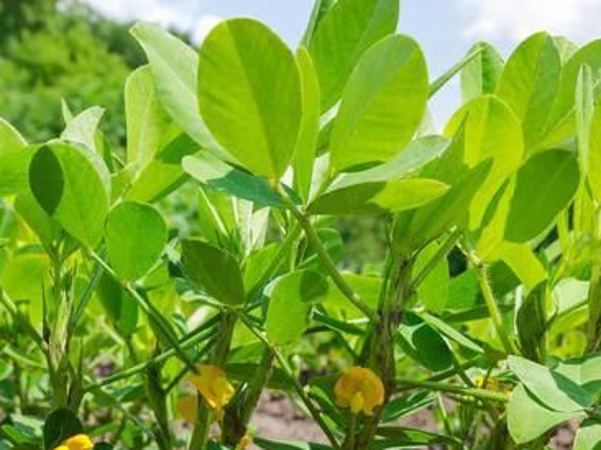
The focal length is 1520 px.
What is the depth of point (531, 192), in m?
0.599
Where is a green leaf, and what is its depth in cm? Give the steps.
Position in the image: (250, 94)
Opposite edges: (230, 18), (271, 176)
Size in pixels = sqrt((271 - 230)^2 + (176 - 18)^2) = 163 px
Physical size ≈ 5.5 cm
Depth = focal length * physical size / size in pixels = 1520 * 5.5 / 163 = 51.3 cm
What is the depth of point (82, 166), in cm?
58.5
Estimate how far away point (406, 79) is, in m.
0.522
